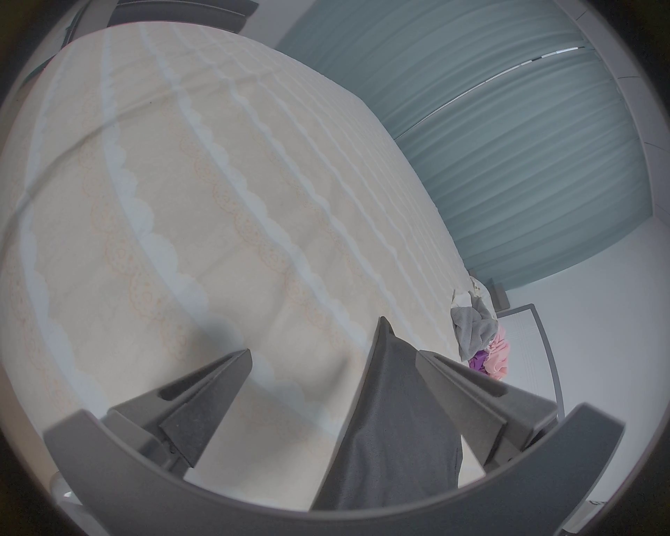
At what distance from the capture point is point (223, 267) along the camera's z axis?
10.2 centimetres

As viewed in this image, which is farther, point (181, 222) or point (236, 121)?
point (236, 121)

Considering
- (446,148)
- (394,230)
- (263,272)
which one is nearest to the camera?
(263,272)

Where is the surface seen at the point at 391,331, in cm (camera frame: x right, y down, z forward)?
(6.4, 7.0, 19.2)

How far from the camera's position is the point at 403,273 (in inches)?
10.78

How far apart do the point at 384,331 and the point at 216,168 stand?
214mm

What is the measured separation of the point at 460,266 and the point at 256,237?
1.030 meters

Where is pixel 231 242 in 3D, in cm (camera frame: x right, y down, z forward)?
(-6.9, -1.8, 11.0)

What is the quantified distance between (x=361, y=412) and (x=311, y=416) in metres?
0.044

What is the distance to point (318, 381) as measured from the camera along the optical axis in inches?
4.63

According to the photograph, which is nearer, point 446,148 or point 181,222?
point 181,222

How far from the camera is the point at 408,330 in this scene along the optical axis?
0.750 feet

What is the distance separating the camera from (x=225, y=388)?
2.50 inches

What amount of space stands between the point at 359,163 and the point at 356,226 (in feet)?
0.588

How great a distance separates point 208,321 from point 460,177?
1.635 m

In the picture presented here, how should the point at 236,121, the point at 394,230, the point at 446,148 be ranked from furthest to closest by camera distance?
1. the point at 446,148
2. the point at 394,230
3. the point at 236,121

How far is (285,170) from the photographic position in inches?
6.67

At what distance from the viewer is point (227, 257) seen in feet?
0.346

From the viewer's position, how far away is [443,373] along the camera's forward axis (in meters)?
0.066

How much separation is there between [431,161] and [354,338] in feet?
5.003

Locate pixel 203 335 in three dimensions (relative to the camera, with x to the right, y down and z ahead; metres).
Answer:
(-0.070, 0.036, 0.081)

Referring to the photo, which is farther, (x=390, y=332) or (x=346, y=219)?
(x=346, y=219)

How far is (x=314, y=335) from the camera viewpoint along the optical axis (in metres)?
0.131
